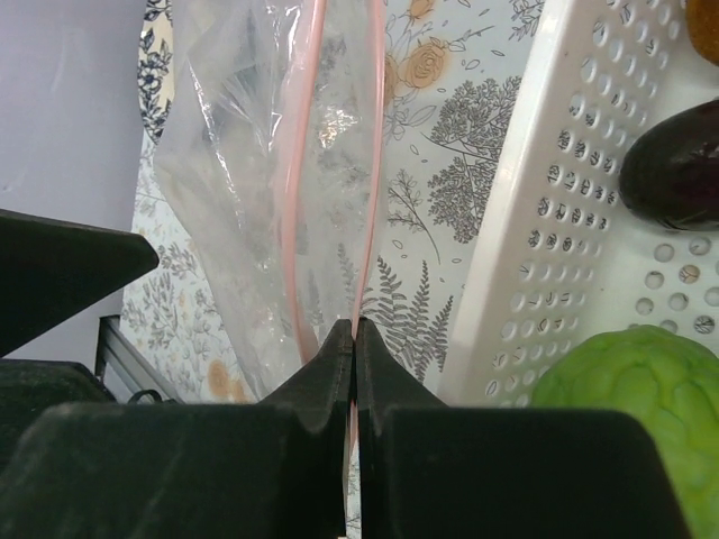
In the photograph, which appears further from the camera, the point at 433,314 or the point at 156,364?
the point at 156,364

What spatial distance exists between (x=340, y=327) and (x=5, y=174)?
21.71 inches

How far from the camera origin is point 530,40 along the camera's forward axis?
0.733 feet

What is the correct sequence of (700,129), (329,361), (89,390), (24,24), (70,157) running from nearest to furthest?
(89,390), (329,361), (700,129), (24,24), (70,157)

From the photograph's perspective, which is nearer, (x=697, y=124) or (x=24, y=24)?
(x=697, y=124)

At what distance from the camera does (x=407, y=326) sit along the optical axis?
0.906 feet

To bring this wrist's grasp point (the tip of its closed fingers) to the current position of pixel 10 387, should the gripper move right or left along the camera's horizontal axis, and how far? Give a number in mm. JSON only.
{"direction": "left", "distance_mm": 53}

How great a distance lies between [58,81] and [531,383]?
58.9cm

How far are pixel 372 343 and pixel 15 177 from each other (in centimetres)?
56.9

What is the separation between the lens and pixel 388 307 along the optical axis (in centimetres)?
28.6

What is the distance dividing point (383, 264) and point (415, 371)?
0.071 meters

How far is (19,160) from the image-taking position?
0.499 m

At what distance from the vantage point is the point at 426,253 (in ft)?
0.874

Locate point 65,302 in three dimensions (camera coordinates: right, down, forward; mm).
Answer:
(-104, 10, 154)

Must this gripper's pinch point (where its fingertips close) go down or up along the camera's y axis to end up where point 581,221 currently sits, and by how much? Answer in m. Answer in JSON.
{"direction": "up", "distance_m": 0.040}

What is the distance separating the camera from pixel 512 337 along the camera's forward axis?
165 millimetres

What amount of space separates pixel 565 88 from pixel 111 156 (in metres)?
0.581

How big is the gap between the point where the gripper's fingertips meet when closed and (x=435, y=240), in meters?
0.128

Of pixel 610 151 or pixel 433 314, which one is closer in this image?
pixel 610 151

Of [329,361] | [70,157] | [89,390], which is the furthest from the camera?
[70,157]

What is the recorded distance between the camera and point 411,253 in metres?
0.274

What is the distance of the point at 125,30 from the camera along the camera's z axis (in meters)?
0.529

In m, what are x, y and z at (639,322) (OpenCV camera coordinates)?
(0.120, 0.021, 0.187)

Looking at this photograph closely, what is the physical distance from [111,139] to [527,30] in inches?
20.65

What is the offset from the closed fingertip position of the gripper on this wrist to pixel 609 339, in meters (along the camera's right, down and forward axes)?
(0.091, 0.004, 0.008)

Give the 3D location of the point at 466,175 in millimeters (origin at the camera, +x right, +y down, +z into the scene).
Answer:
(60, -56, 248)

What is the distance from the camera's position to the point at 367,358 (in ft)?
0.350
